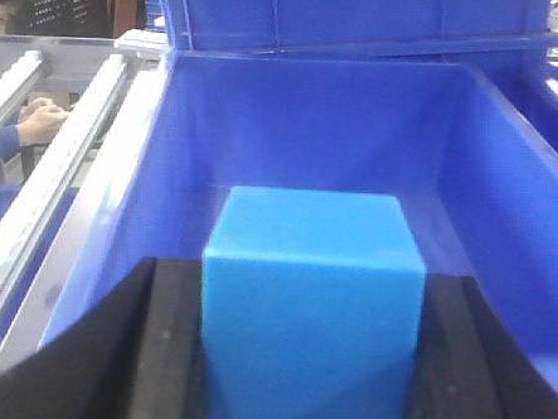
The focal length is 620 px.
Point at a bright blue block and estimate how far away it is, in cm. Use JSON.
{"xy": [315, 274], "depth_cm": 9.5}
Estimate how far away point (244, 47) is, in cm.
70.5
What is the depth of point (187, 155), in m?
0.677
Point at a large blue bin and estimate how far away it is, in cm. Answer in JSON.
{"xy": [427, 135], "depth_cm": 70.2}
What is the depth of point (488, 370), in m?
0.087
